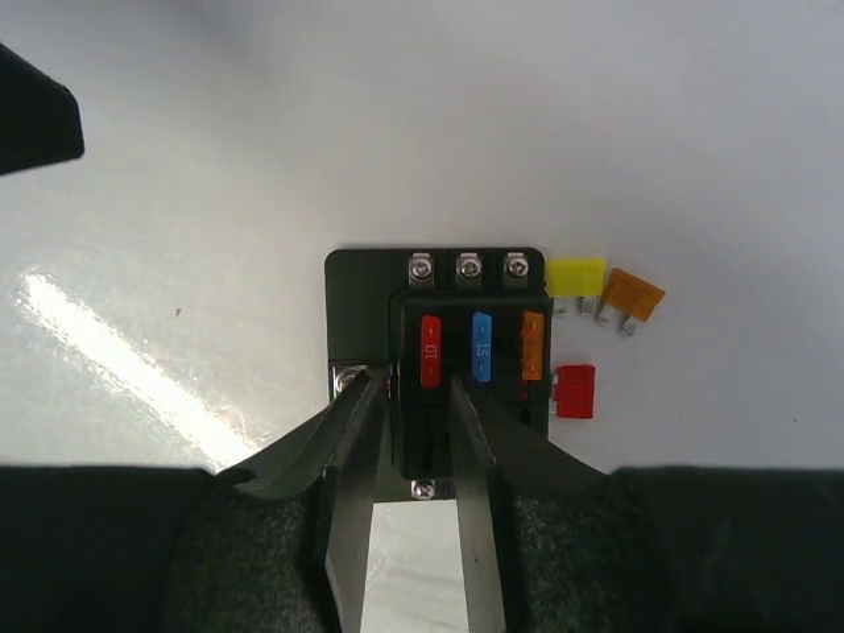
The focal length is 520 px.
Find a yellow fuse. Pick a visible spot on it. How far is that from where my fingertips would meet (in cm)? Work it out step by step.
Where the fingertips would meet: at (406, 382), depth ≈ 14.9 cm
Yellow fuse: at (572, 277), depth ≈ 17.0 cm
Forward = object depth - fingertip depth = 17.0 - 14.9 = 2.1 cm
Right of the fingertips ≈ 5.4 cm
Down from the fingertips ≈ -3.2 cm
Distance = √(forward² + right² + down²) = √(2.1² + 5.4² + (-3.2)²) = 6.6 cm
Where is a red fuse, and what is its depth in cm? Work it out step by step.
Pixel: (575, 379)
Edge pixels: (575, 365), (575, 418)
Size in pixels = 418 - 365 = 53 px
Physical size ≈ 1.8 cm
Depth = focal length · physical size / size in pixels = 520 · 1.8 / 53 = 17.7 cm
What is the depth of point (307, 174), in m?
0.160
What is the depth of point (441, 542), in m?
0.185
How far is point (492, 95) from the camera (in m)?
0.161
